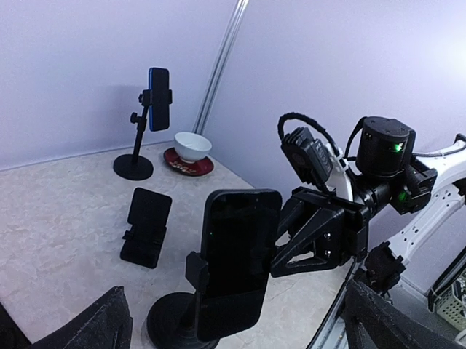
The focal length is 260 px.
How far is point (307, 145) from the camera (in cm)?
21.3
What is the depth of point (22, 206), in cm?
40.3
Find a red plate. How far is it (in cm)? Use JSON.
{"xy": [201, 167], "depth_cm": 77.8}
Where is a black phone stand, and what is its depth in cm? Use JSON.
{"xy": [172, 314], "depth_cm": 33.2}
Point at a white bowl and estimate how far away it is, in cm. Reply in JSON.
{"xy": [190, 147], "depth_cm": 80.2}
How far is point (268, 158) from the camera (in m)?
0.86
